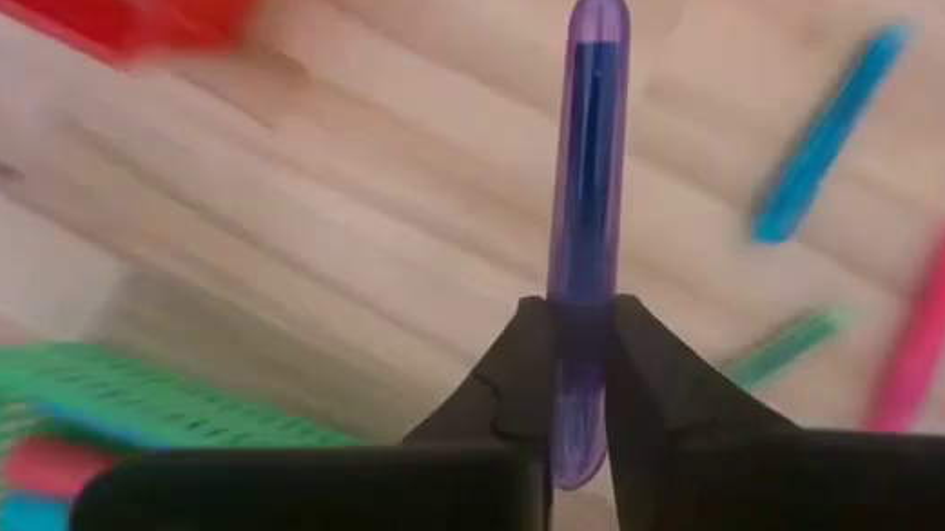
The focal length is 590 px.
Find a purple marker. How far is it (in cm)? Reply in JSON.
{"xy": [588, 183], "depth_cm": 10.0}
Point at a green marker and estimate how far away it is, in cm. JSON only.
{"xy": [750, 368], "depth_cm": 21.0}
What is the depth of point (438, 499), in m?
0.035
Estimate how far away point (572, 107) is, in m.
0.100
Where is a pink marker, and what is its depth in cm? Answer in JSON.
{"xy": [927, 330], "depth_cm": 20.5}
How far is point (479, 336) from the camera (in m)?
0.215
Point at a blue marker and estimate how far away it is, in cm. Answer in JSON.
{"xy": [806, 167], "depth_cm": 20.3}
